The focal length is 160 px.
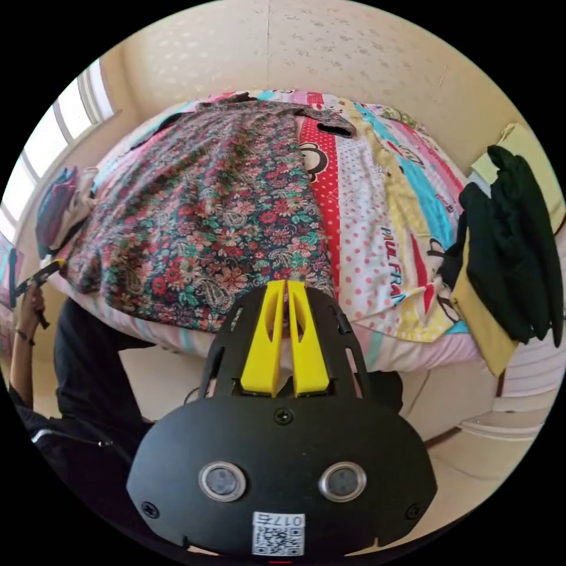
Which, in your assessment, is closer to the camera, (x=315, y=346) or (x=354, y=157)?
(x=315, y=346)

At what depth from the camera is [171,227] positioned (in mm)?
217

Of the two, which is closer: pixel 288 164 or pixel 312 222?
pixel 312 222

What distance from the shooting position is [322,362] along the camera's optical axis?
67 millimetres

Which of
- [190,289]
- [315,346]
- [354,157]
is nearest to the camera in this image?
[315,346]

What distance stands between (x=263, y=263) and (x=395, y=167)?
21.05 inches

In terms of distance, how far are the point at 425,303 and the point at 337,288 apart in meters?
0.155

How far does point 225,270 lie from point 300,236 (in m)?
0.111

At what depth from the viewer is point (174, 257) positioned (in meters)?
0.198

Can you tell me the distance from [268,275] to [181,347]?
0.531 ft

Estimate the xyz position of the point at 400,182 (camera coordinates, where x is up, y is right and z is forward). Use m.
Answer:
(0.298, 0.324, 0.333)

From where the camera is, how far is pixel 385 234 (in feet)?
0.811

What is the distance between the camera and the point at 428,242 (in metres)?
0.266

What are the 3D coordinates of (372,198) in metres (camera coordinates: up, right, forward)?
(0.188, 0.183, 0.281)

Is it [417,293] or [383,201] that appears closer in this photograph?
[417,293]

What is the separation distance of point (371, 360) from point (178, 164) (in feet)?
1.785

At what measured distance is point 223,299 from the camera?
0.191 metres

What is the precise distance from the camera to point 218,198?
0.246 metres

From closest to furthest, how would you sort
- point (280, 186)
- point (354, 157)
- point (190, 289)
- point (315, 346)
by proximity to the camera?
1. point (315, 346)
2. point (190, 289)
3. point (280, 186)
4. point (354, 157)

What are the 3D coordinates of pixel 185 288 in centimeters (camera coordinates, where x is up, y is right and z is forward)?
(0.2, -12.3, 18.7)

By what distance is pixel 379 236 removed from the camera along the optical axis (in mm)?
244

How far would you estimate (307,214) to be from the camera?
0.759 feet

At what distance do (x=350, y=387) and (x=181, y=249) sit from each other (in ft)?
0.794
